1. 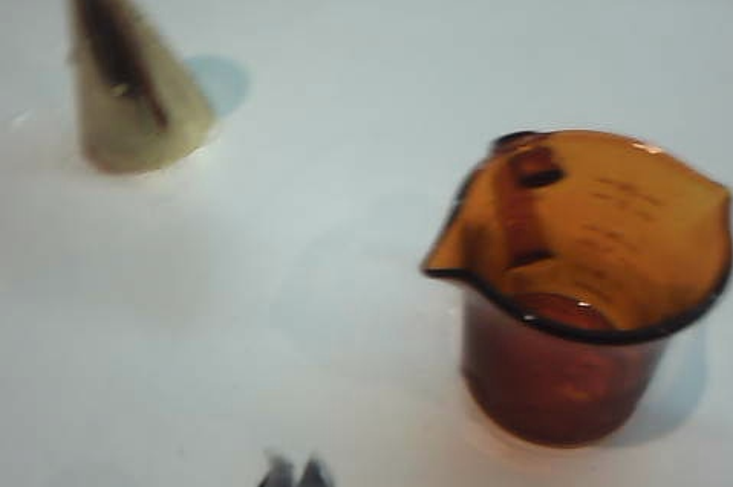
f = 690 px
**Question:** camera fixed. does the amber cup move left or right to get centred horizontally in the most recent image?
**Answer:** Left

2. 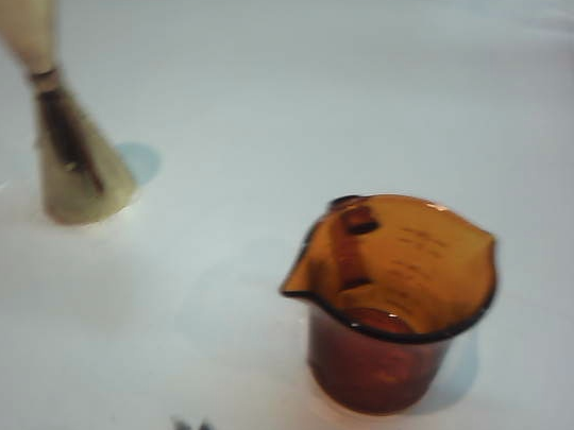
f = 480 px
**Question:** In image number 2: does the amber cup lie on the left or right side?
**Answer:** Right

